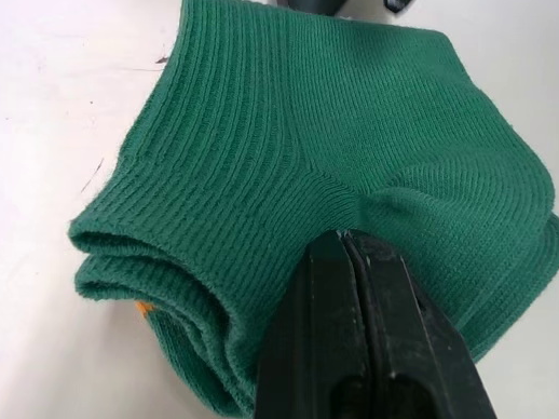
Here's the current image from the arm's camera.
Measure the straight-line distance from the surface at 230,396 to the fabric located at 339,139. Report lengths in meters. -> 0.066
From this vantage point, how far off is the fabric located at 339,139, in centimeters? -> 11.1
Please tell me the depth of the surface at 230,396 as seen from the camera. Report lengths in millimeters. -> 81
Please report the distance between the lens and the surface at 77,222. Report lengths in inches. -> 2.9
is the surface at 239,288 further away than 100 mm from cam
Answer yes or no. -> no
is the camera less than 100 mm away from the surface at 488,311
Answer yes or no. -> yes
